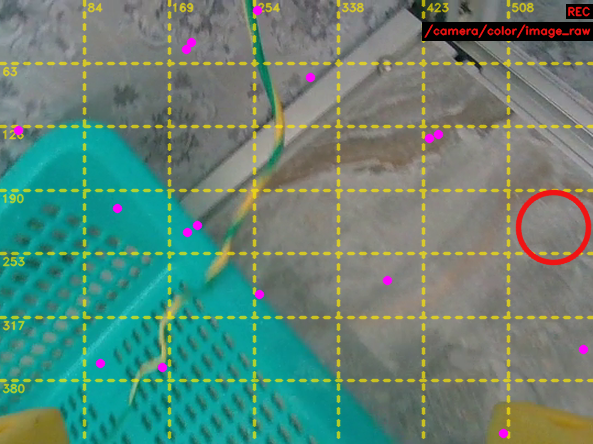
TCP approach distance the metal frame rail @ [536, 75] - 8.8 inches.
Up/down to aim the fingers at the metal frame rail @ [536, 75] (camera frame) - Up.
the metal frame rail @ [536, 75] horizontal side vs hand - Right.
